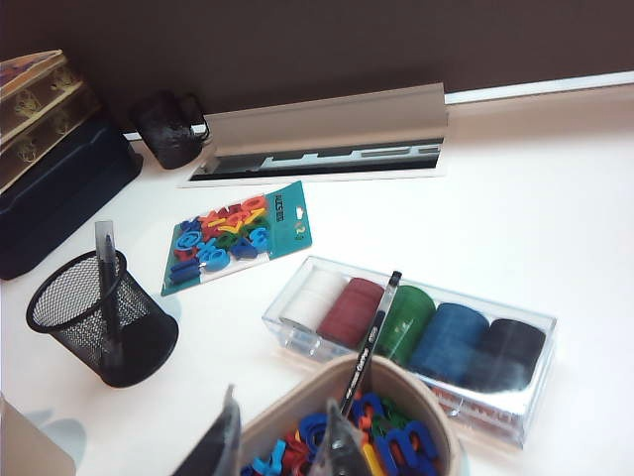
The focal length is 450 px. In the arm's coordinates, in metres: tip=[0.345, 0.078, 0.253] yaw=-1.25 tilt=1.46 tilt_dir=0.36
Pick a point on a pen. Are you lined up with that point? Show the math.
Pen: at (369, 343)
Going straight down, the gripper lands: below the picture
Gap right in the picture: about -0.012 m
Gap up in the picture: about 0.141 m
Picture right, in the arm's axes = (cos(yaw), sin(yaw)) = (cos(-1.25), sin(-1.25)) = (0.315, -0.949)
Picture up, in the arm's axes = (-sin(yaw), cos(yaw)) = (0.949, 0.315)
Move = gap right * picture right + gap up * picture up = -0.012 * (0.315, -0.949) + 0.141 * (0.949, 0.315) = (0.130, 0.056) m
Goal = tip + move = (0.345, 0.078) + (0.130, 0.056) = (0.475, 0.134) m
Length of the move = sqrt(0.130^2 + 0.056^2) = 0.142 m
Lined up (within 0.02 m)? 0.142 >= 0.02, so no
